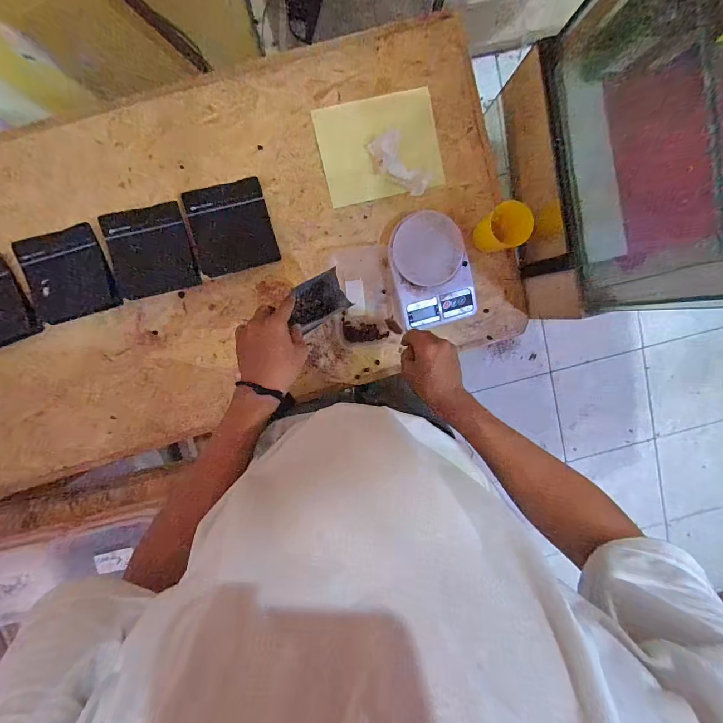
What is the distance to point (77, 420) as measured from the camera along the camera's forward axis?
25.69 inches

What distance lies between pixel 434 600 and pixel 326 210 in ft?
2.006

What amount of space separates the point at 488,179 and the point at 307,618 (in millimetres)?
706

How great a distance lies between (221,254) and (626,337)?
1.584 meters

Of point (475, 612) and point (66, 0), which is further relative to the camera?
point (66, 0)

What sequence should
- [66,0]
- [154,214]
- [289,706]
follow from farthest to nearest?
[66,0] → [154,214] → [289,706]

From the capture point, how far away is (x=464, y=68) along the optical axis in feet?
2.103

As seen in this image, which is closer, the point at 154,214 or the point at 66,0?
the point at 154,214

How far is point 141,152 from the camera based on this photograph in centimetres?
61.2

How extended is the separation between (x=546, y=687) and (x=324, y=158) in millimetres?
707

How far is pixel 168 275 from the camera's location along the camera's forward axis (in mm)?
632

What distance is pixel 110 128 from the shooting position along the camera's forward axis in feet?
1.980

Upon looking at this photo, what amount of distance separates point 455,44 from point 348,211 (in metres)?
0.347

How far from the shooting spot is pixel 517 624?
0.606 feet

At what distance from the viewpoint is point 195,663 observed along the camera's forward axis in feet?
0.586

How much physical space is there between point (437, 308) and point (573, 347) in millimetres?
1176

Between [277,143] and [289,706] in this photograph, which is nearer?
[289,706]

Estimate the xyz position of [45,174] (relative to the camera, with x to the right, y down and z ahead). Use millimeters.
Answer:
(-533, -316, 604)

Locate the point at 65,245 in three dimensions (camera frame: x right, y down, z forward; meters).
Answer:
(-0.509, -0.199, 0.615)

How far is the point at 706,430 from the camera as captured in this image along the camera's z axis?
1.570m

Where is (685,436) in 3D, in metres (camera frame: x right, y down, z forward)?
(1.462, 0.338, 1.612)

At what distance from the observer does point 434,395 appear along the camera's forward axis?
47.1cm

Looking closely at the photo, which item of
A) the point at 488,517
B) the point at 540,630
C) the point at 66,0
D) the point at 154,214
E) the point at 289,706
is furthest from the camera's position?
the point at 66,0
